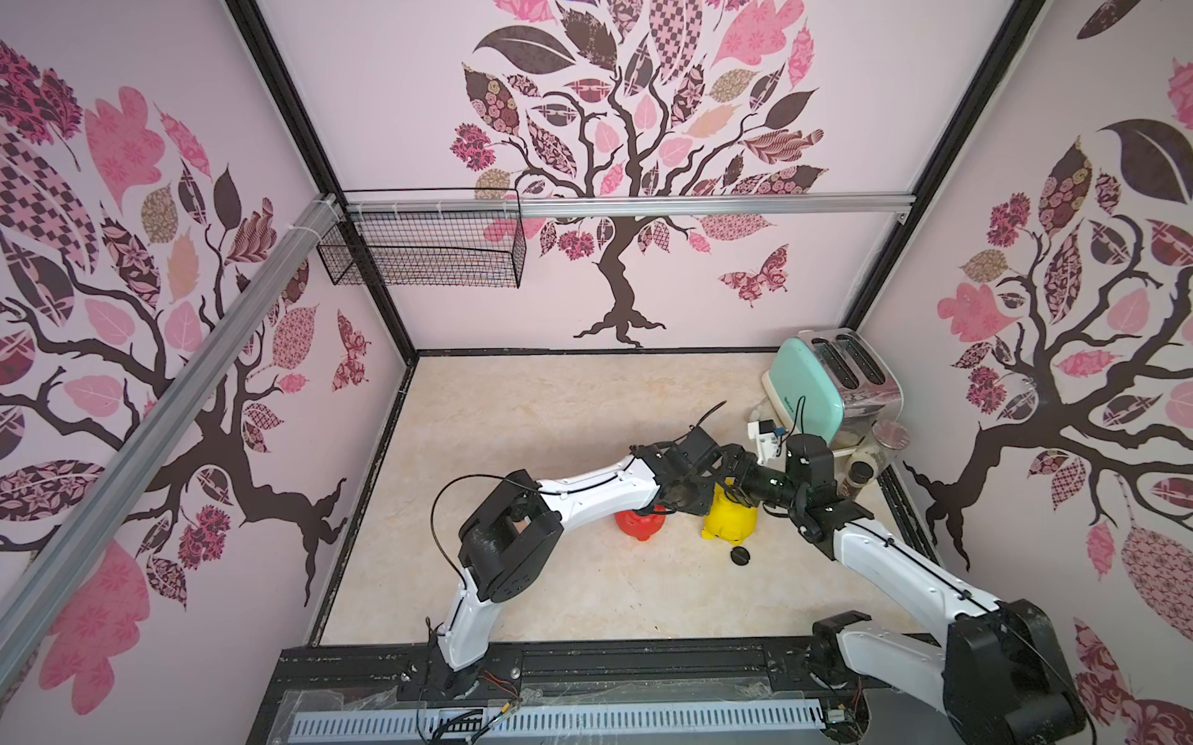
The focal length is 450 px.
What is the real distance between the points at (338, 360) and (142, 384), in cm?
42.5
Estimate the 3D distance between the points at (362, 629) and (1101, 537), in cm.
115.0
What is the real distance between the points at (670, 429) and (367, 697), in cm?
75.6
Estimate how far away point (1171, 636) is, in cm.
54.2
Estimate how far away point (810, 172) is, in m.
0.924
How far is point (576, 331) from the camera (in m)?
1.247
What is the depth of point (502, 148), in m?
0.870
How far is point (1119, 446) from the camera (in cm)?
59.5
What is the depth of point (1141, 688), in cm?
58.2
